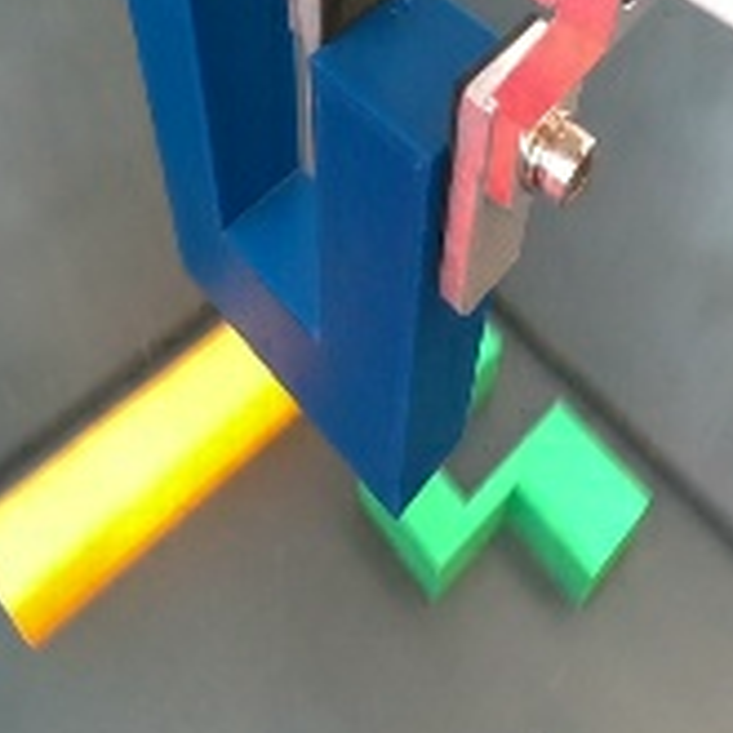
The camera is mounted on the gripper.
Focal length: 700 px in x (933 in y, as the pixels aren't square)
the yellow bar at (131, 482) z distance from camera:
34.1 centimeters.
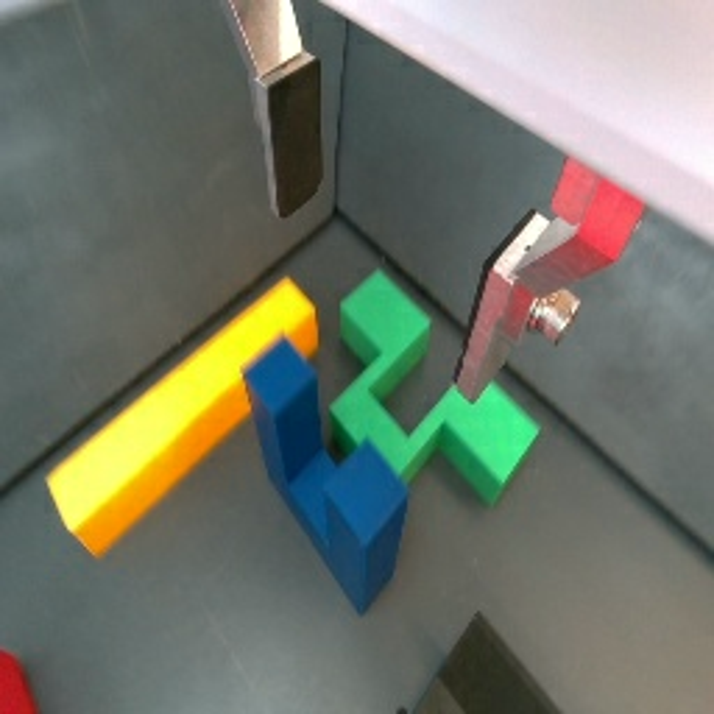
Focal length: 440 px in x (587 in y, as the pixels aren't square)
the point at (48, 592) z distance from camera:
28.2 centimeters.
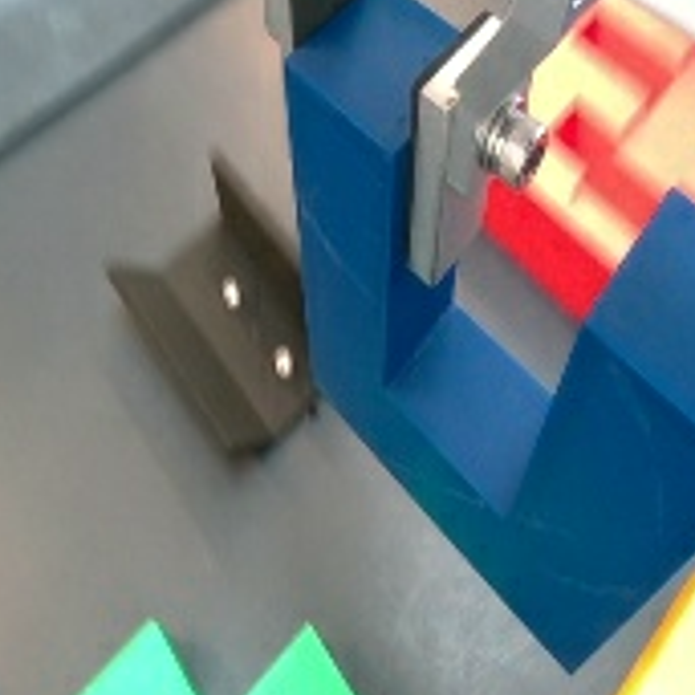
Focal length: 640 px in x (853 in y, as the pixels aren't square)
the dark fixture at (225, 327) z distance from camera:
38.9 centimeters.
